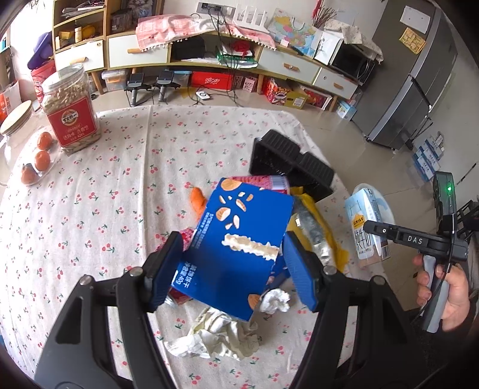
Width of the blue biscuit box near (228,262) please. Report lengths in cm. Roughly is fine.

6

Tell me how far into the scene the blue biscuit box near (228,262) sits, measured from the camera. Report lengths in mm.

108

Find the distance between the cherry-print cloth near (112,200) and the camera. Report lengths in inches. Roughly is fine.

9

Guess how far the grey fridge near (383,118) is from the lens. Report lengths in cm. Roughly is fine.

112

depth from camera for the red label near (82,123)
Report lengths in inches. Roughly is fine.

9

